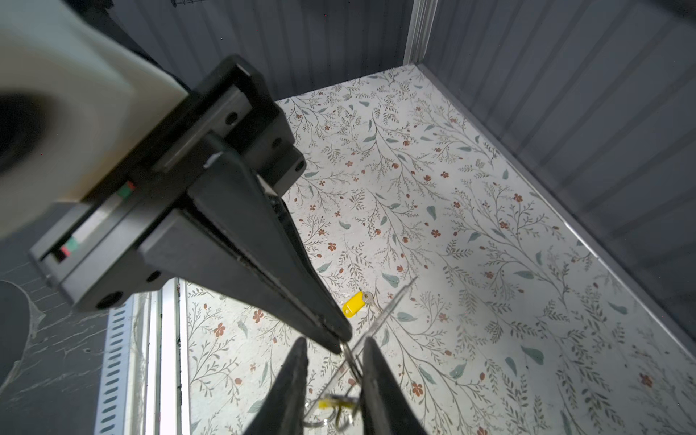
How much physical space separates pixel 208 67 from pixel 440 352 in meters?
0.78

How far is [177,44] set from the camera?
571 millimetres

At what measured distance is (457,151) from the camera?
0.57 m

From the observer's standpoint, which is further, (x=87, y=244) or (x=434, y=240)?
(x=434, y=240)

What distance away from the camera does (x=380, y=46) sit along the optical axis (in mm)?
745

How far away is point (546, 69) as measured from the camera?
0.46 meters

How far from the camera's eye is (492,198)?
19.78 inches

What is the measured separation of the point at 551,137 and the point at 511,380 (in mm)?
434

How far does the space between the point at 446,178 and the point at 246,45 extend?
578mm

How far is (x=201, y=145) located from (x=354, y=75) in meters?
0.81

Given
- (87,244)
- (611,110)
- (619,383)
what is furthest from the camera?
(611,110)

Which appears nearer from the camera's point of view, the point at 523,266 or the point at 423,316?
the point at 423,316

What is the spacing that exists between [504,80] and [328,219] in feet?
1.63

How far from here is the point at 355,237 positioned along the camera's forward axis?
475 millimetres

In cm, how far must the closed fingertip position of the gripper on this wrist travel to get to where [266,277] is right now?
3.7

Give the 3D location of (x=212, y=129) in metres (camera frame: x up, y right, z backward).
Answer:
(0.030, -0.048, -0.096)

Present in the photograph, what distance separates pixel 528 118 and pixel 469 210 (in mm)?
237

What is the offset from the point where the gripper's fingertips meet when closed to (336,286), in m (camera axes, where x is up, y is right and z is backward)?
(-0.072, 0.002, -0.334)

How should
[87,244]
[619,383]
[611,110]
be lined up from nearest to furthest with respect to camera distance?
[87,244] → [619,383] → [611,110]

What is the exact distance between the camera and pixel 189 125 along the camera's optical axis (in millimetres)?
93

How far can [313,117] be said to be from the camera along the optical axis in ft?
2.15

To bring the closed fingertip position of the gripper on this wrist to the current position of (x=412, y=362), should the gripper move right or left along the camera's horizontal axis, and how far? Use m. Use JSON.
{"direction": "right", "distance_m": 0.117}

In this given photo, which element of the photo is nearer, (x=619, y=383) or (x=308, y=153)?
(x=619, y=383)

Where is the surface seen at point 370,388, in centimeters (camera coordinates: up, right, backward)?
(-4.9, 1.0, -7.1)

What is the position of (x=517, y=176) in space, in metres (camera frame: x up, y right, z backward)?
(0.071, 0.394, -0.526)

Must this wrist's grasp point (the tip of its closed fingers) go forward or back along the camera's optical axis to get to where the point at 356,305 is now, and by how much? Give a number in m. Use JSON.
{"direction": "forward", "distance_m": 0.316}

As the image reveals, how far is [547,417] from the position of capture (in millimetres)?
329
